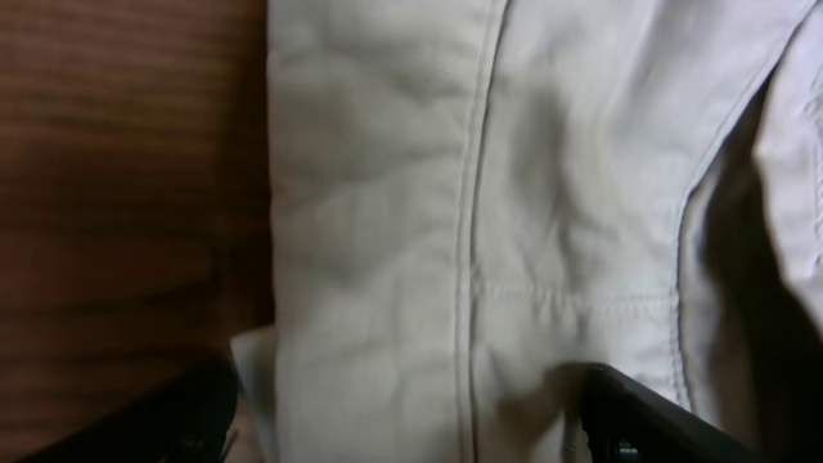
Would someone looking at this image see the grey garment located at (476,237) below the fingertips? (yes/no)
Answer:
no
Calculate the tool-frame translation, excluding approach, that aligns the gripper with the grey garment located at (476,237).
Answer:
0.014 m right; 0.032 m up
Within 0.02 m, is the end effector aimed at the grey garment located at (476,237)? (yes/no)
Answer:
no
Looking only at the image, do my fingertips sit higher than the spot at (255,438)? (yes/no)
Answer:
yes
